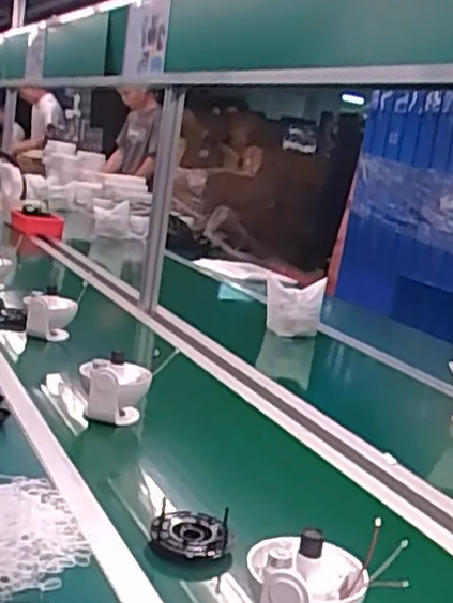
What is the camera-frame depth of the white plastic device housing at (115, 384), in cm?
126.0
